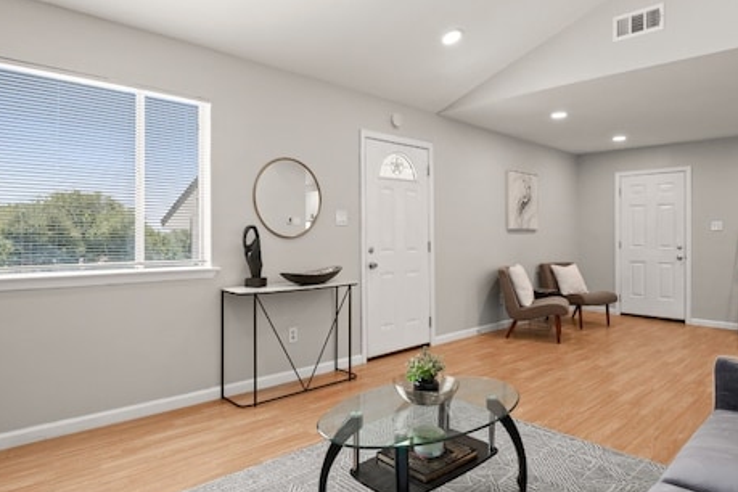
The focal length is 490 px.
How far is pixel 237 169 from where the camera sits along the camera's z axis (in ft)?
11.7

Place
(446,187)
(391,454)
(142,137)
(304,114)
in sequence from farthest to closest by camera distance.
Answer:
1. (446,187)
2. (304,114)
3. (142,137)
4. (391,454)

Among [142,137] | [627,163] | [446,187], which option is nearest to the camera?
[142,137]

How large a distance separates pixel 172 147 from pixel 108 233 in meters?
0.74

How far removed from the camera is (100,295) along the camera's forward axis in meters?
2.95

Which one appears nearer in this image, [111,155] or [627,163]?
[111,155]

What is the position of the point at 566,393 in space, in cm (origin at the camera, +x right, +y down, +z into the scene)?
(143, 107, 368)

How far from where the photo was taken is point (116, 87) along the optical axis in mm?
3057

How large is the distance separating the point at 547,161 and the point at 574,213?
1.08m

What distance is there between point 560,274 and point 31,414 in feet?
18.8

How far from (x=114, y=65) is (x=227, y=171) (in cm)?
98

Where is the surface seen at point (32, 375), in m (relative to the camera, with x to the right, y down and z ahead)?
(-1.91, 0.73, 2.70)

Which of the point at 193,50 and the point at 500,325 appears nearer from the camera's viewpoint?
the point at 193,50

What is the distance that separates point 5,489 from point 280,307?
6.59 ft

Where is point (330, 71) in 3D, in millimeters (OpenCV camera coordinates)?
(-324, -1437, 3985)

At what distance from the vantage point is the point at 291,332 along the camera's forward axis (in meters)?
3.91

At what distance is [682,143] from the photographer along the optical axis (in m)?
6.55

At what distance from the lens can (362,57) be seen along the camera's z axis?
3857 mm

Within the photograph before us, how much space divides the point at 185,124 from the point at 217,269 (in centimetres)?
105

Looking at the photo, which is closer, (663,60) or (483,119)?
(663,60)

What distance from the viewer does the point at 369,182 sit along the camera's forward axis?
449cm

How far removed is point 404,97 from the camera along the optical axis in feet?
15.2

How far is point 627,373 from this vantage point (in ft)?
13.8
